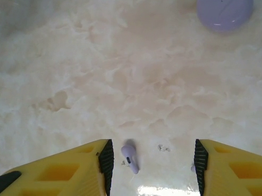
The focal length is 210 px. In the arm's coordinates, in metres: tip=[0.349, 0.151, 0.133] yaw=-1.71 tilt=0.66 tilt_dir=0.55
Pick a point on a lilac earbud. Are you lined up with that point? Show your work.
Lilac earbud: at (130, 156)
Where the gripper would land if lowered vertically: (209, 111)
Error right in the image ≈ -0.084 m
Error up in the image ≈ -0.053 m
Image right, in the arm's axes = (cos(yaw), sin(yaw)) = (cos(-1.71), sin(-1.71)) = (-0.139, -0.990)
Image up, in the arm's axes = (-sin(yaw), cos(yaw)) = (0.990, -0.139)
Move = error right × image right + error up × image up = -0.084 × (-0.139, -0.990) + (-0.053) × (0.990, -0.139) = (-0.041, 0.091) m
Target = tip + move = (0.349, 0.151) + (-0.041, 0.091) = (0.308, 0.242) m
Length of the move = √((-0.041)² + 0.091²) = 0.100 m
Lined up (within 0.02 m)? 0.100 ≥ 0.02, so no
